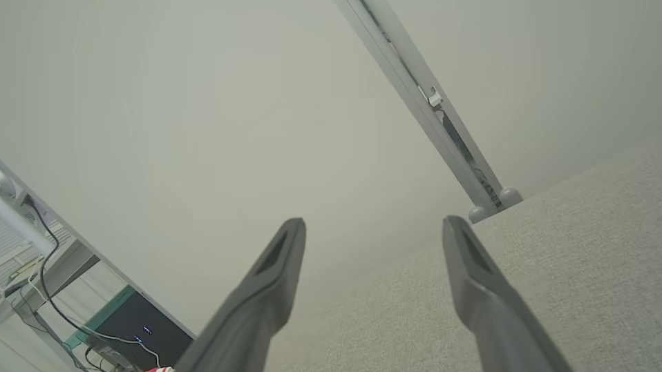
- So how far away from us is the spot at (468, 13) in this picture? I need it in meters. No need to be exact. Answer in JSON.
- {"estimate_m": 0.56}
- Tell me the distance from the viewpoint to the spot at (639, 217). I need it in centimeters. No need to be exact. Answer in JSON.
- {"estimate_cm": 25}
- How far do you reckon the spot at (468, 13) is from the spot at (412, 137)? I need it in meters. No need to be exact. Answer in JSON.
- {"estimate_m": 0.23}
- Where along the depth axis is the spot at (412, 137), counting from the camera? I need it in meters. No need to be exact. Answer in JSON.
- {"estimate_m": 0.66}
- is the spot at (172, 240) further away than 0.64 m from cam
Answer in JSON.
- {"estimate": true}
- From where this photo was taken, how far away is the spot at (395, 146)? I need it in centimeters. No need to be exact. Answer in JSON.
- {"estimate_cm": 68}
